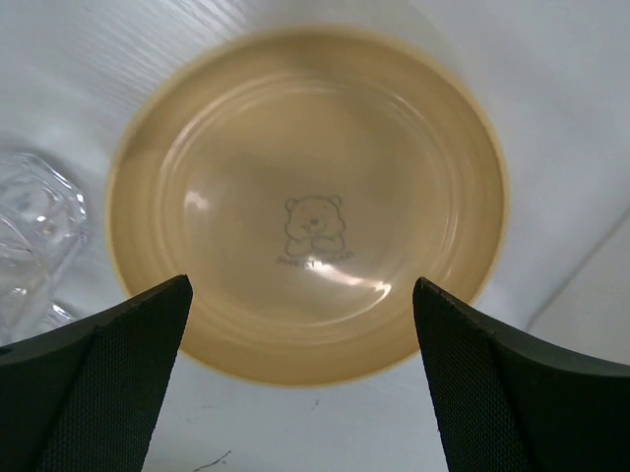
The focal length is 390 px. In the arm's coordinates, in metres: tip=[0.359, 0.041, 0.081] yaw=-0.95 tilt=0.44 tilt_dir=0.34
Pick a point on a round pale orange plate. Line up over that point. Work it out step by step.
Round pale orange plate: pixel (307, 197)
Spot straight below the gripper: (288, 214)
Gap right in the picture ≈ 0.010 m
Gap up in the picture ≈ 0.010 m
Picture right, in the arm's axes = (cos(yaw), sin(yaw)) = (cos(-0.95), sin(-0.95)) = (0.582, -0.813)
Picture up, in the arm's axes = (-sin(yaw), cos(yaw)) = (0.813, 0.582)
Move = gap right × picture right + gap up × picture up = 0.010 × (0.582, -0.813) + 0.010 × (0.813, 0.582) = (0.014, -0.002) m
Target = tip + move = (0.359, 0.041) + (0.014, -0.002) = (0.373, 0.039) m
Distance to move = √(0.014² + (-0.002)²) = 0.014 m
Lined up before moving (within 0.02 m)? 0.014 < 0.02, so yes
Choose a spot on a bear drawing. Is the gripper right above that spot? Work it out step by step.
Bear drawing: pixel (312, 226)
Spot straight below the gripper: (288, 214)
Gap right in the picture ≈ 0.013 m
Gap up in the picture ≈ -0.008 m
Picture right, in the arm's axes = (cos(yaw), sin(yaw)) = (cos(-0.95), sin(-0.95)) = (0.582, -0.813)
Picture up, in the arm's axes = (-sin(yaw), cos(yaw)) = (0.813, 0.582)
Move = gap right × picture right + gap up × picture up = 0.013 × (0.582, -0.813) + (-0.008) × (0.813, 0.582) = (0.001, -0.015) m
Target = tip + move = (0.359, 0.041) + (0.001, -0.015) = (0.360, 0.026) m
Distance to move = √(0.001² + (-0.015)²) = 0.015 m
Lined up (within 0.02 m)? 0.015 < 0.02, so yes
